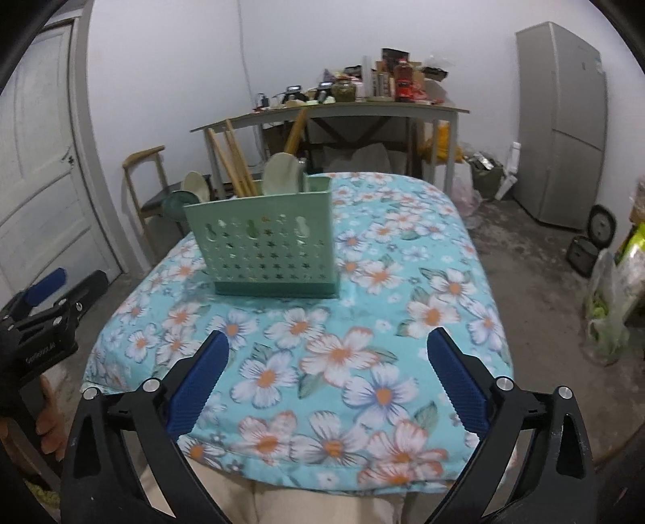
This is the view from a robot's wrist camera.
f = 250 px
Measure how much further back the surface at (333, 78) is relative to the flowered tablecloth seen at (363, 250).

The additional distance from the camera to the surface at (333, 78), beyond the flowered tablecloth seen at (363, 250), is 1.043m.

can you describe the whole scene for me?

a table with a light blue floral cover fills the middle of the room, with a green perforated basket holding long-handled utensils on top. behind it there's a cluttered desk against a white wall, a grey fridge to the right and a door to the left. black gripper jaws with blue pads reach in from the bottom of the frame.

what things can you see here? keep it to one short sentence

a green basket of utensils on a cloth-covered table, a fridge, a cluttered desk, a wooden chair, a door, some bags and gripper jaws with blue pads.

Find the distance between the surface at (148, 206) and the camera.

Seen from the camera, the surface at (148, 206) lies at a depth of 1.043m.

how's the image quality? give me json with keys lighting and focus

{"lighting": "fairly even indoor light", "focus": "mostly sharp"}

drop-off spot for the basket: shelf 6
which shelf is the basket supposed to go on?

shelf 6

